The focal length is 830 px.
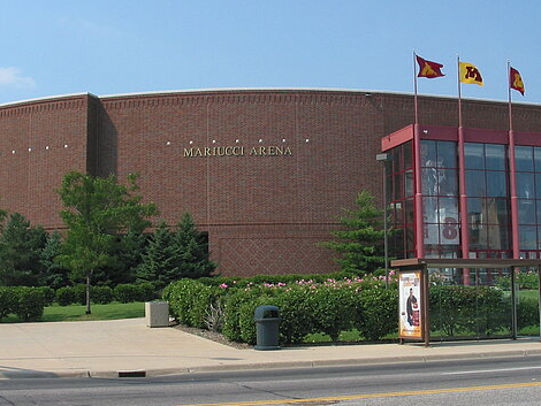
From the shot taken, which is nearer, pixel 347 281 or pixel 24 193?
pixel 347 281

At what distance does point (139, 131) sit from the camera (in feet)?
177

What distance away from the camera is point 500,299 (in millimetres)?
23805

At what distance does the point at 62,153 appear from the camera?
54781 millimetres

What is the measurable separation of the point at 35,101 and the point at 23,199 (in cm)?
665

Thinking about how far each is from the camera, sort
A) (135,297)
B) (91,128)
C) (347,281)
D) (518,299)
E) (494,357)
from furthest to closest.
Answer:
(91,128)
(135,297)
(347,281)
(518,299)
(494,357)

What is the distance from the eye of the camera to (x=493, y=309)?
23683mm

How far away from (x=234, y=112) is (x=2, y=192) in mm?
17798

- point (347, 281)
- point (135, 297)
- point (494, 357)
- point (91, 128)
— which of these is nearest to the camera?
point (494, 357)

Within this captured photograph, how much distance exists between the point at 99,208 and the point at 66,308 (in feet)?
20.7

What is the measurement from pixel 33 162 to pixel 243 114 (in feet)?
48.7

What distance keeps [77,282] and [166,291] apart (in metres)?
16.9

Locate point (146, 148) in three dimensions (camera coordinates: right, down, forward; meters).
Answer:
(-7.94, -3.49, 53.72)

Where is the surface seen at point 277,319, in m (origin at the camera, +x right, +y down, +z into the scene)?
(0.19, 2.87, 20.58)

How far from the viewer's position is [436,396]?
12.4 meters

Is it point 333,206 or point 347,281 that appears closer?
point 347,281

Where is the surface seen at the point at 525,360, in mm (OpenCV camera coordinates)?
(5776, 3574, 18642)

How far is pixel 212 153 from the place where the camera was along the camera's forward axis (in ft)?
173

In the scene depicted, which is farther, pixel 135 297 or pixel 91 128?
pixel 91 128

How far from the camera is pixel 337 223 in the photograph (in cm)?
5213

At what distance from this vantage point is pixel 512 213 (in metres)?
49.6

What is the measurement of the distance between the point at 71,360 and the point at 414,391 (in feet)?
29.2

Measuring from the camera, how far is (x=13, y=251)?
152 feet
